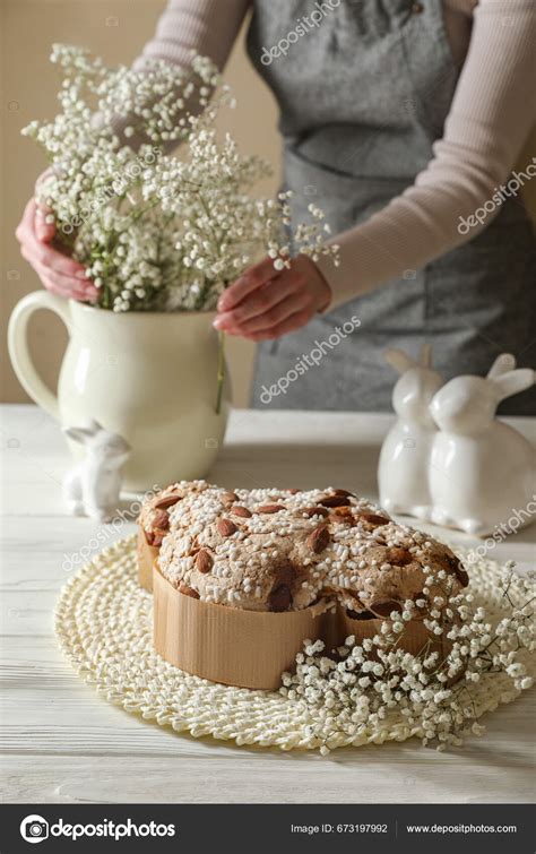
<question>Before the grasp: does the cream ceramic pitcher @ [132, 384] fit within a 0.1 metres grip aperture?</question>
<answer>no</answer>
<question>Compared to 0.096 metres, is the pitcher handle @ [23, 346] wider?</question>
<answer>no</answer>
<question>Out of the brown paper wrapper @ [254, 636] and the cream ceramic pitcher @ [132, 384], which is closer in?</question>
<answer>brown paper wrapper</answer>
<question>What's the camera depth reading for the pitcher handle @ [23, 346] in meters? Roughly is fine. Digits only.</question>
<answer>1.6</answer>
